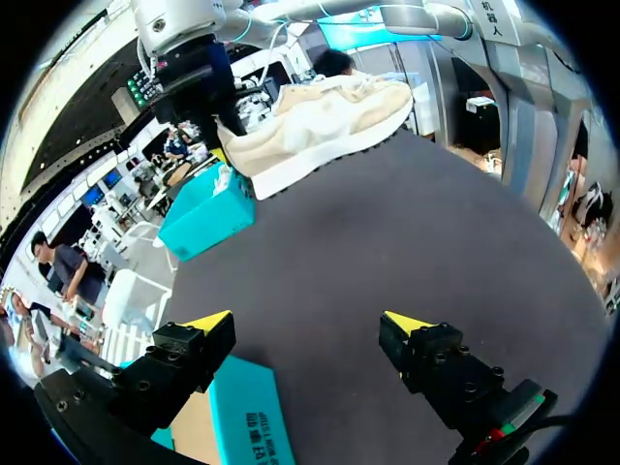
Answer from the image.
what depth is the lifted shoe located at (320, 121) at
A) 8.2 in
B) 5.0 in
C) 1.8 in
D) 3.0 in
A) 8.2 in
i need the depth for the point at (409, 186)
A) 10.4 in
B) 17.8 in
B) 17.8 in
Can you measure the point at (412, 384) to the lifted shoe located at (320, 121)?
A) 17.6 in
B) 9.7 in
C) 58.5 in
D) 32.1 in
B) 9.7 in
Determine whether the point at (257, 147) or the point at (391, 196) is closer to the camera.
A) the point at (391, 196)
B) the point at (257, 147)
B) the point at (257, 147)
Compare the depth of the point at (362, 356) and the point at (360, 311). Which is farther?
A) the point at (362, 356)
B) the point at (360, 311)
B) the point at (360, 311)
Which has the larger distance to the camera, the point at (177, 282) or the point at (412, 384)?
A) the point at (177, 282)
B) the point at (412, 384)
A) the point at (177, 282)
